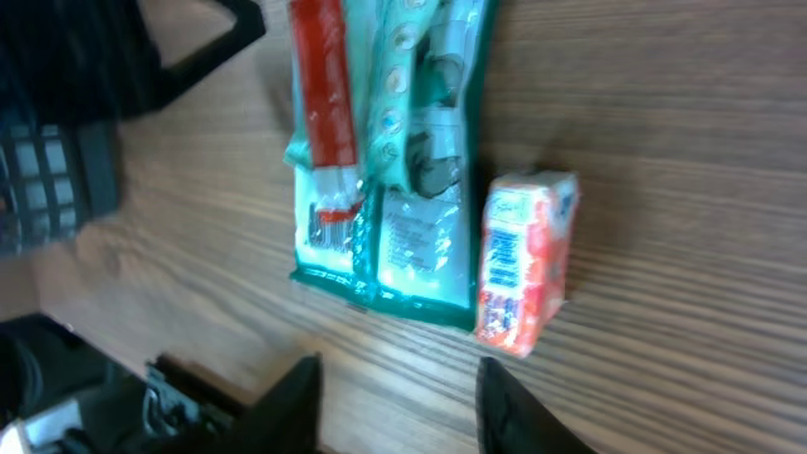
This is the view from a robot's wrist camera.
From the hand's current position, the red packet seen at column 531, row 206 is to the right.
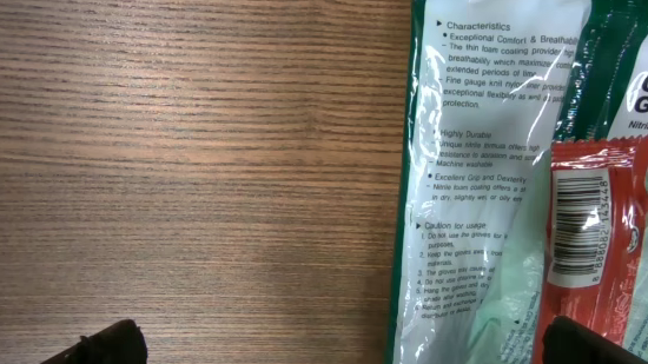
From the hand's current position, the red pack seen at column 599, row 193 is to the right.
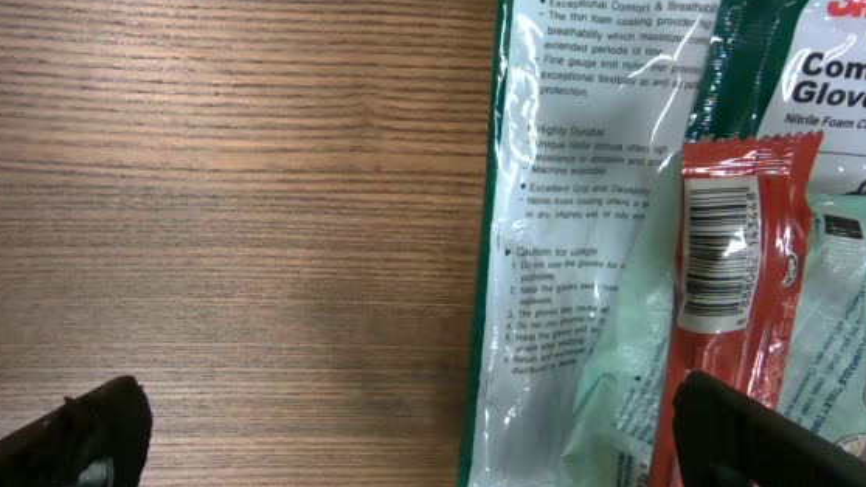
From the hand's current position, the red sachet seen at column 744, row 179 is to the right.
